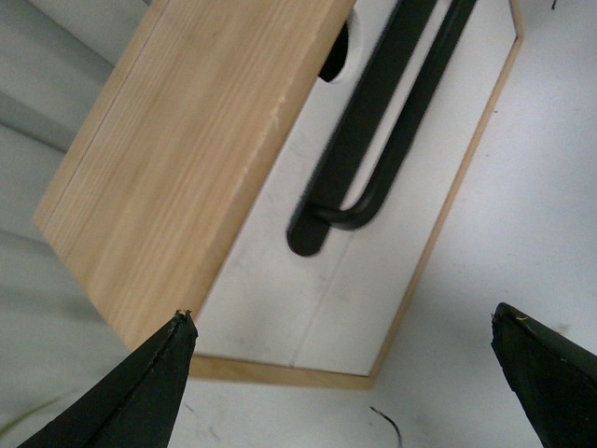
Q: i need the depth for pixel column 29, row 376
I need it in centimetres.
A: Around 42.1 cm.
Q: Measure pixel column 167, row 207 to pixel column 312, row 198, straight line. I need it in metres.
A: Approximately 0.070 m.
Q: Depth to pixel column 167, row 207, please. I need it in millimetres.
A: Roughly 180 mm.
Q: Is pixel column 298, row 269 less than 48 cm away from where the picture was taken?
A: yes
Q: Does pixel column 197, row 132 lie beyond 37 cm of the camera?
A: no
